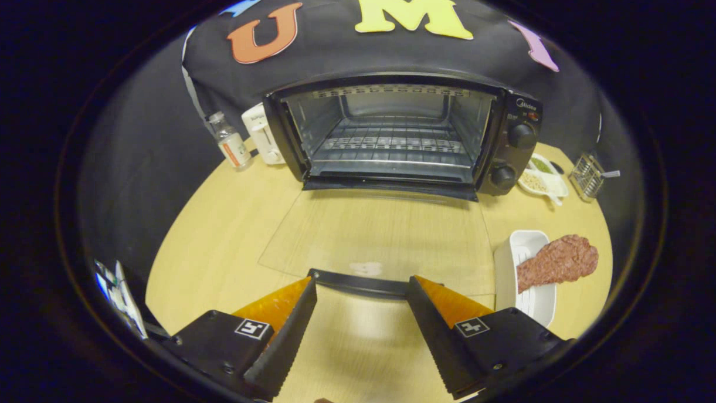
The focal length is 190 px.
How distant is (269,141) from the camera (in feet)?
1.107

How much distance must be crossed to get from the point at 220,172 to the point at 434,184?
562 mm

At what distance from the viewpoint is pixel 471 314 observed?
73 millimetres

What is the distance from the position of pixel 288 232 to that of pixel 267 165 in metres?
0.249

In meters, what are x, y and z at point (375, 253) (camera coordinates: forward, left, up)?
(0.228, -0.021, -0.075)

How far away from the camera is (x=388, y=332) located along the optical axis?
154mm

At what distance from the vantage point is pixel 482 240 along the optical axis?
8.43 inches

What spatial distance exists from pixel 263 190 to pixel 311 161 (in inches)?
5.66

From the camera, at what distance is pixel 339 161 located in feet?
0.956

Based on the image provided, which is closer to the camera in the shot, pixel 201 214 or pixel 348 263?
pixel 348 263

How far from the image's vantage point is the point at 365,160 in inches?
11.24

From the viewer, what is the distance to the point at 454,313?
7.8cm

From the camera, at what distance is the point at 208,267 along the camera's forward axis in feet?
0.749

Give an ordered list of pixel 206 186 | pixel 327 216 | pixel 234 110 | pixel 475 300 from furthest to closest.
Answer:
pixel 234 110
pixel 206 186
pixel 327 216
pixel 475 300

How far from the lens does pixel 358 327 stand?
163 millimetres

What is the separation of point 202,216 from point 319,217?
308 millimetres

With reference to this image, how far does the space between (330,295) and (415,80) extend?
0.289m

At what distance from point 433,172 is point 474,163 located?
6.6 cm

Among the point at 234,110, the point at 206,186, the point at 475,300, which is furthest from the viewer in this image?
the point at 234,110

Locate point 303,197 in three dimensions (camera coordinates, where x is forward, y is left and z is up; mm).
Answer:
(316, 94, 9)

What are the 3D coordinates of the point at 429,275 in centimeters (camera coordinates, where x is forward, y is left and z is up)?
(19.6, -8.5, -10.1)

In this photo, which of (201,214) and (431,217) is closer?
(431,217)

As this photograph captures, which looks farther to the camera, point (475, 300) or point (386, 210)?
point (386, 210)
